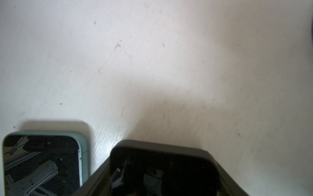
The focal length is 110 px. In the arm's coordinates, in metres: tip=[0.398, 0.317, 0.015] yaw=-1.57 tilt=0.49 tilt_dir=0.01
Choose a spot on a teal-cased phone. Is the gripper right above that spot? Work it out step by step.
Teal-cased phone: at (42, 161)
Going straight down, the gripper lands at: (159, 156)
Error right in the picture ~ -0.104 m
Error up in the picture ~ -0.004 m
Picture right, in the arm's axes = (cos(yaw), sin(yaw)) = (cos(-1.57), sin(-1.57)) = (0.001, -1.000)
Picture up, in the arm's axes = (-sin(yaw), cos(yaw)) = (1.000, 0.001)
Move = error right * picture right + error up * picture up = -0.104 * (0.001, -1.000) + (-0.004) * (1.000, 0.001) = (-0.004, 0.104) m
Goal = tip + move = (0.398, 0.317) + (-0.004, 0.104) = (0.394, 0.421) m
Length of the move = sqrt((-0.004)**2 + 0.104**2) = 0.104 m
Lined up (within 0.02 m)? 0.104 >= 0.02, so no
